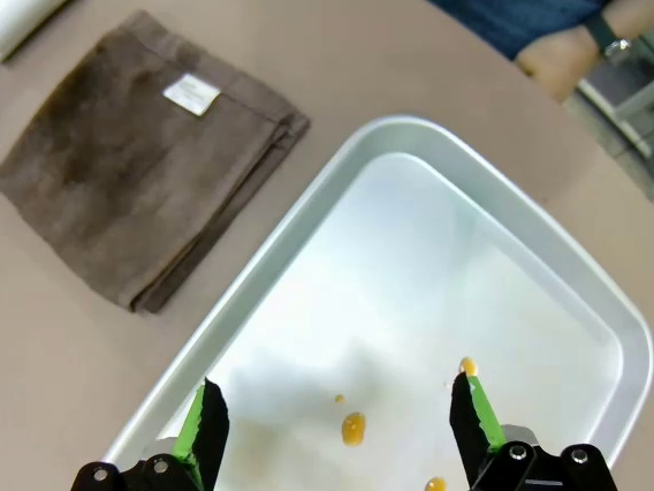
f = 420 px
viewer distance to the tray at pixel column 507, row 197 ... 26.6 cm
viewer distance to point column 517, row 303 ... 26.9 cm
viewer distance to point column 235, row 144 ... 24.9 cm
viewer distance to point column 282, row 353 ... 24.0 cm
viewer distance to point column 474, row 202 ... 27.7 cm
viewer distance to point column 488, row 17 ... 40.1 cm
